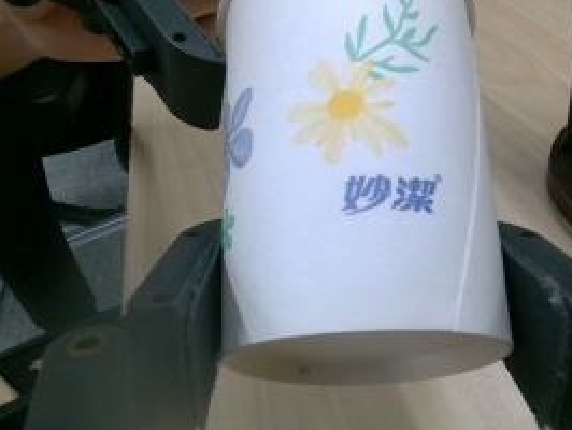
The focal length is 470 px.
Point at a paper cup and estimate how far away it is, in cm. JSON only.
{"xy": [364, 293], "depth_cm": 6.0}
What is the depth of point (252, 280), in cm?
6.6
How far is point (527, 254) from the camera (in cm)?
7.8
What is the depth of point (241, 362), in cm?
7.5
